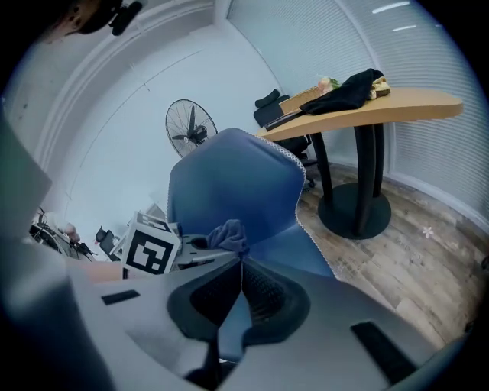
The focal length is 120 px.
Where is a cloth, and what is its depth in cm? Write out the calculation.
Position in the image: (227, 234)
Opposite edges: (226, 221), (226, 250)
Apparent size = 250 − 221 = 29 px
True size ≈ 5.6 cm
Depth = focal length × true size ÷ apparent size = 120 × 5.6 ÷ 29 = 23.2 cm
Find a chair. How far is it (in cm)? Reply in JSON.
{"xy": [237, 194], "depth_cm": 33.0}
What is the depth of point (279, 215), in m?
0.366
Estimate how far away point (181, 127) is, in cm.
96.2
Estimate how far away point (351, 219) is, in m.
0.619
